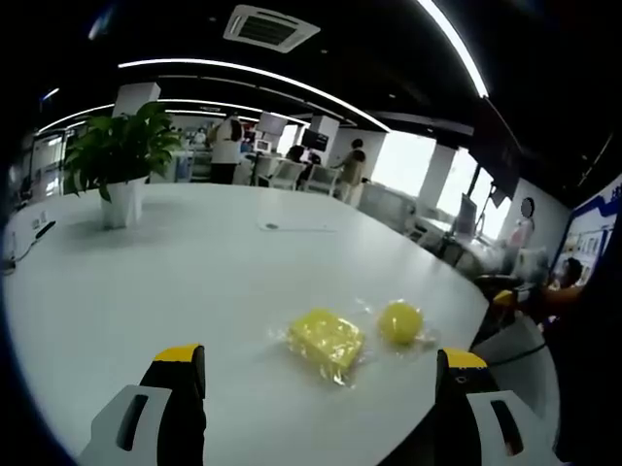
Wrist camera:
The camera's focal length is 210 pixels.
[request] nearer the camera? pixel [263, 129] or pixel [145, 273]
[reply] Pixel [145, 273]
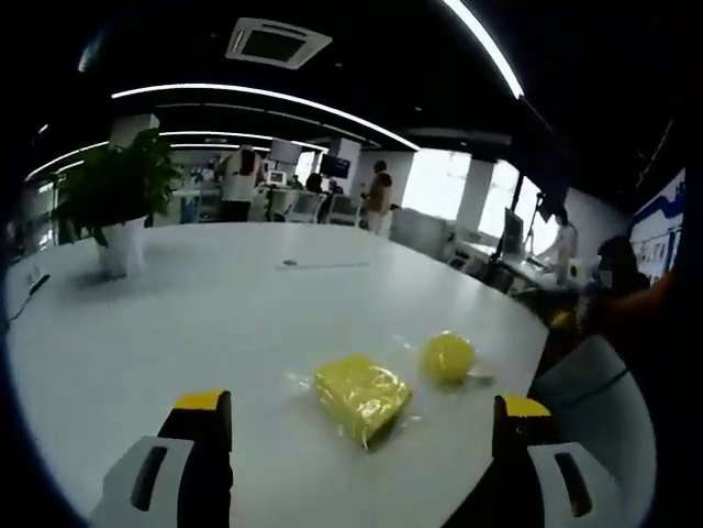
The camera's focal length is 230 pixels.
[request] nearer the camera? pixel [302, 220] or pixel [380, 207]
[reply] Pixel [302, 220]
